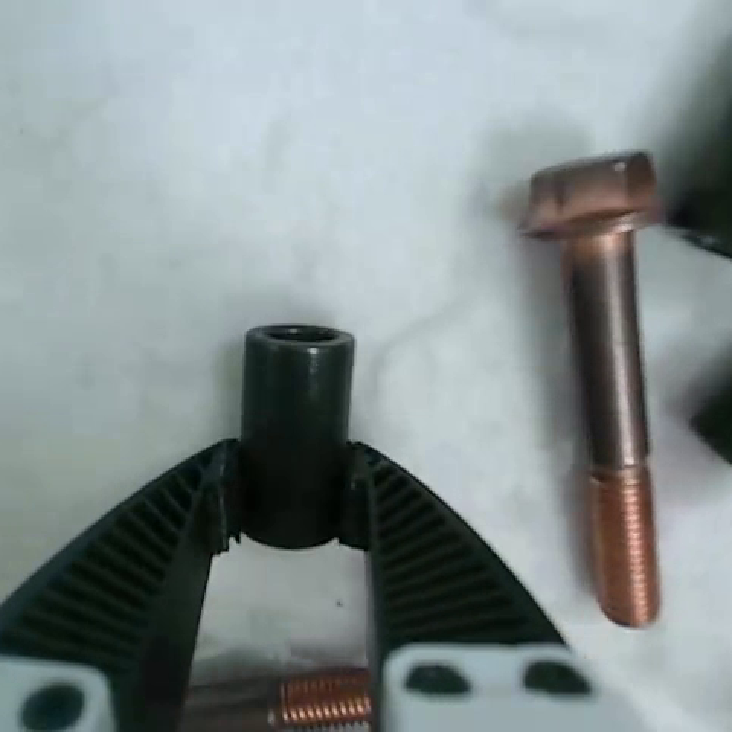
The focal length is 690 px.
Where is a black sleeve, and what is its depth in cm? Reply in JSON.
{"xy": [298, 400], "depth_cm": 11.9}
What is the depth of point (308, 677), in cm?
14.3
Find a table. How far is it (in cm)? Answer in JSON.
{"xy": [9, 229], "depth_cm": 13.3}
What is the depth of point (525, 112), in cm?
11.5
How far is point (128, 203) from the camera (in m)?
0.129
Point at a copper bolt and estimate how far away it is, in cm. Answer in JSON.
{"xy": [610, 383], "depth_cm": 11.6}
